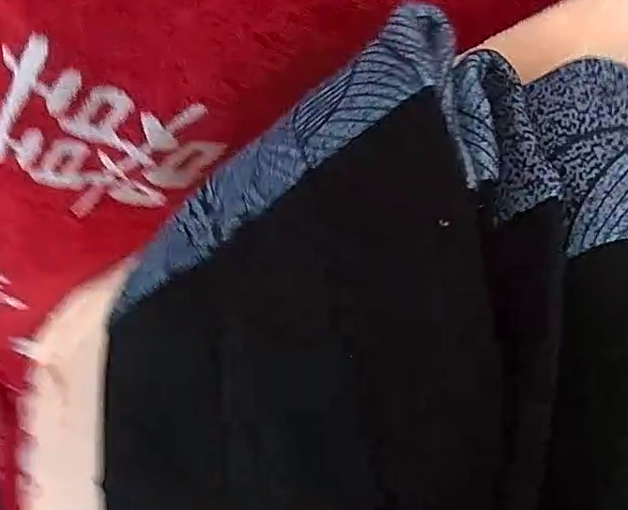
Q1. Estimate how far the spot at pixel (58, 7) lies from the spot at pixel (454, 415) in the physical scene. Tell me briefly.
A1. Close to 215 millimeters.

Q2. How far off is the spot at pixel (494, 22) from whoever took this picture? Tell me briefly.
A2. Approximately 186 millimeters.

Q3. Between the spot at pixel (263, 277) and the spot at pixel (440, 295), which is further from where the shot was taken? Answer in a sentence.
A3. It's the spot at pixel (263, 277).

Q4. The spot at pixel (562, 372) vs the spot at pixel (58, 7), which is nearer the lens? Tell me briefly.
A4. Should be the spot at pixel (562, 372).

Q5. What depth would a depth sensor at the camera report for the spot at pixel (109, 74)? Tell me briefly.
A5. Estimated at 240 millimeters.

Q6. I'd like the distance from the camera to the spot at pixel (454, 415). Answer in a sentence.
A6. I'd say 112 millimeters.

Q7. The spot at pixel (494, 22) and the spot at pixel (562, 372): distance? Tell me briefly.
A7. 134 millimeters or so.

